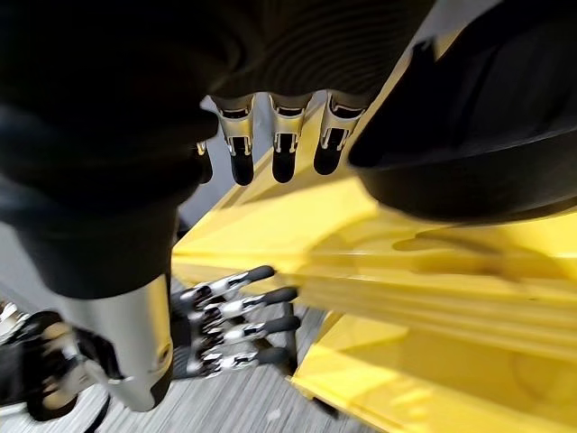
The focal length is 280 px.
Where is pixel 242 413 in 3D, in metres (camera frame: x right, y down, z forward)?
(-0.098, 0.563, 0.876)

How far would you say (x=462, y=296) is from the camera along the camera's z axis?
0.170 metres

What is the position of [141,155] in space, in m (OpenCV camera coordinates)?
(-0.028, -0.016, 0.060)

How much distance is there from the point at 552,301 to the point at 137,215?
0.188 m

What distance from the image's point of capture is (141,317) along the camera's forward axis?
9.1cm

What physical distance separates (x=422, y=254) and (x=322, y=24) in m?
0.170

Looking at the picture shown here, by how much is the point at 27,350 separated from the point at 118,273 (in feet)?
0.917

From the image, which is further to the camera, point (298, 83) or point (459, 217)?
point (459, 217)

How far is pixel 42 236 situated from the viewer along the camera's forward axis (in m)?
0.064

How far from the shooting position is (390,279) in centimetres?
20.7

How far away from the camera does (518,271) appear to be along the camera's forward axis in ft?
0.506

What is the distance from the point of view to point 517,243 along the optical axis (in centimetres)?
16.1

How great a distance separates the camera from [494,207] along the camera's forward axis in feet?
0.525

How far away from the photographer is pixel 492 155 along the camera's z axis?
0.463 ft

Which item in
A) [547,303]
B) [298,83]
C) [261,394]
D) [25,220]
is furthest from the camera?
[261,394]

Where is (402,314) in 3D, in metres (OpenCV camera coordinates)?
(0.097, 0.064, 0.217)

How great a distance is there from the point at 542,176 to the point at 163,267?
6.99 inches

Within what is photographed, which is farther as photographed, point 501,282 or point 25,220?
point 501,282

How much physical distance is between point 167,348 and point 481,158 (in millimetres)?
170

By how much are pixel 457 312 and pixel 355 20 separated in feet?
0.587

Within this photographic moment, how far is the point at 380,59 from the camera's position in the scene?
0.081m

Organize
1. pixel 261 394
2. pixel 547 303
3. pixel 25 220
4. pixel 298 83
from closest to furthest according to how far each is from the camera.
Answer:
pixel 25 220, pixel 298 83, pixel 547 303, pixel 261 394

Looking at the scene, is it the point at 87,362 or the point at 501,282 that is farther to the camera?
the point at 501,282
